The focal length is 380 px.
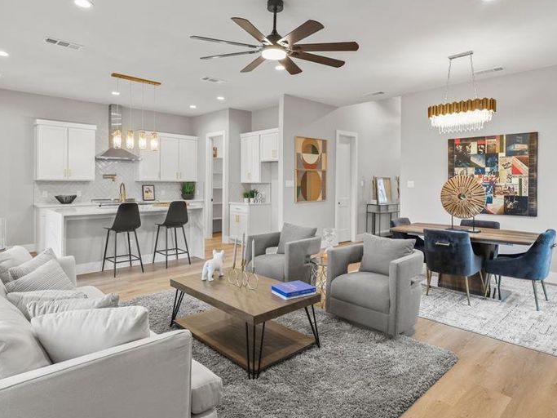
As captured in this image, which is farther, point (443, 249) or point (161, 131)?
point (161, 131)

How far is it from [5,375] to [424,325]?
3.20 m

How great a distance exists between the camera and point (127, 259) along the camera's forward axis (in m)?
5.64

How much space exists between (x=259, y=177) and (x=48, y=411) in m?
6.43

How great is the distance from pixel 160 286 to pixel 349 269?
2.65m

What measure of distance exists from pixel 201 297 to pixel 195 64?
328 cm

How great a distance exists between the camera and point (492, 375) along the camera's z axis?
2650 millimetres

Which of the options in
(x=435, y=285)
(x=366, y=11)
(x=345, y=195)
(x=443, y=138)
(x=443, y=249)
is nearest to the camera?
(x=366, y=11)

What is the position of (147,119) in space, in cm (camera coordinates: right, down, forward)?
(-277, -188, 796)

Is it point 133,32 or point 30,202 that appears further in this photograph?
point 30,202

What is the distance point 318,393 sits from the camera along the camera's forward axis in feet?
7.70

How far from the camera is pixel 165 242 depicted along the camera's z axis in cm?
593

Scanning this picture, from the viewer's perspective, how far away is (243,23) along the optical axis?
8.95 feet

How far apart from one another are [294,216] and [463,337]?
4020mm

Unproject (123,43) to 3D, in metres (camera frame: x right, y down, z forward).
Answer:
(-1.71, -1.82, 4.14)

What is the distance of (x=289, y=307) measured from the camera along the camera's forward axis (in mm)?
2660

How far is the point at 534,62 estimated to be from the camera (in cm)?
475

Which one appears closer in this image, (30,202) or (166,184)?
(30,202)

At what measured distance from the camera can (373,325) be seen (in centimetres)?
319

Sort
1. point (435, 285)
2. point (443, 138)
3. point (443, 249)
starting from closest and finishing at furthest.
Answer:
1. point (443, 249)
2. point (435, 285)
3. point (443, 138)

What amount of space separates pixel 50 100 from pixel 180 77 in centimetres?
292

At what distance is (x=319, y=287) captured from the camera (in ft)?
15.2

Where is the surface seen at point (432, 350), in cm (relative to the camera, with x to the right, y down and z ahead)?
(117, 107, 294)
